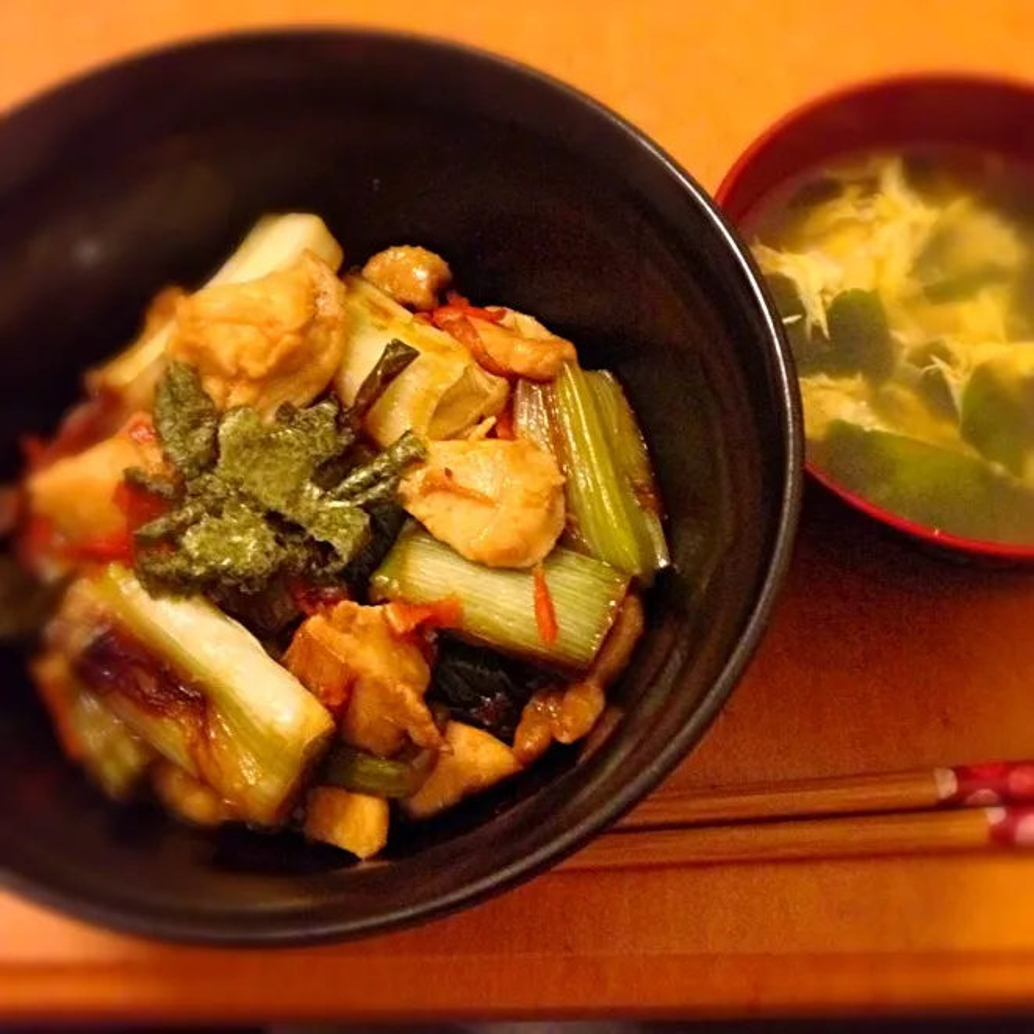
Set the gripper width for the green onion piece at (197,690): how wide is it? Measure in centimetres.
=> About 2.6 cm
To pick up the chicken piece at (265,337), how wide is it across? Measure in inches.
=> About 1.3 in
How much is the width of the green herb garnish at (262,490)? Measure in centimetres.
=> About 4.3 cm
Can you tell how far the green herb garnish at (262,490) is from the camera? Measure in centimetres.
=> About 33.4 cm
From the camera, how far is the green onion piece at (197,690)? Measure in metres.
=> About 0.329 m
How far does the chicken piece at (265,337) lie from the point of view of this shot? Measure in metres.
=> About 0.341 m
